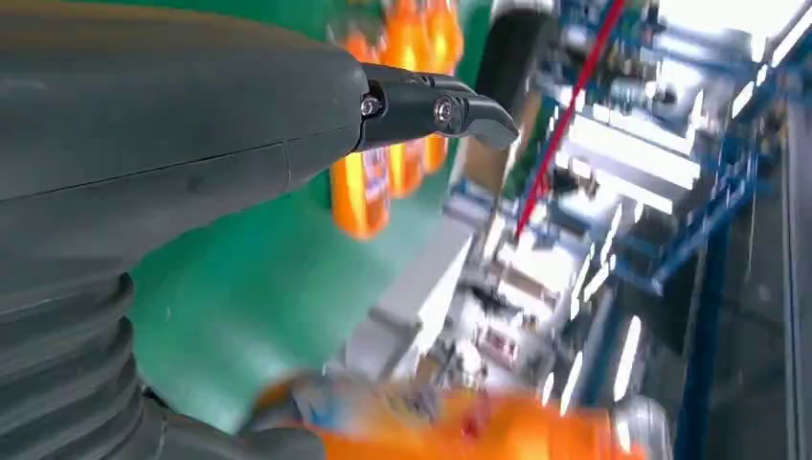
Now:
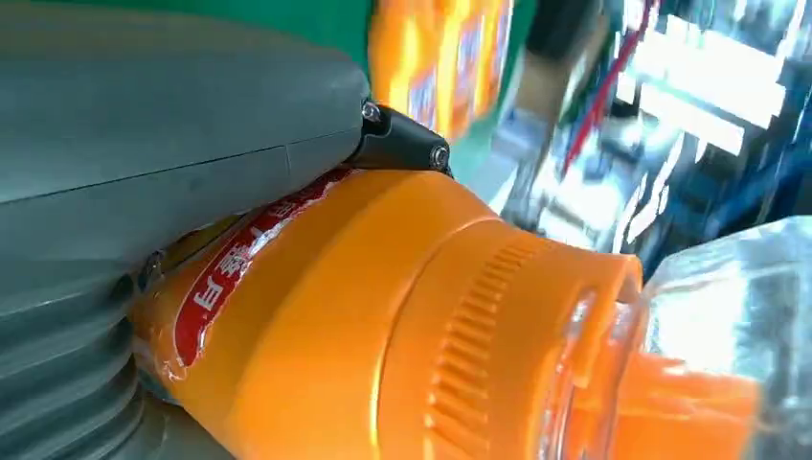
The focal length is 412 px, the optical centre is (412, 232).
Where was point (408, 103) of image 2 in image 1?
[362, 157]
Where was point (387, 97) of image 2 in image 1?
hidden
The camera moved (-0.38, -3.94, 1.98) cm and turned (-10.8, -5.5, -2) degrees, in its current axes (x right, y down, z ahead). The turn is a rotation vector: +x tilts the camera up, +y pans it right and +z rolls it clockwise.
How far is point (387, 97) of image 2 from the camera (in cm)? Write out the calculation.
In image 1: hidden, so can't triangulate
Depth by eye ~ 43.9 cm
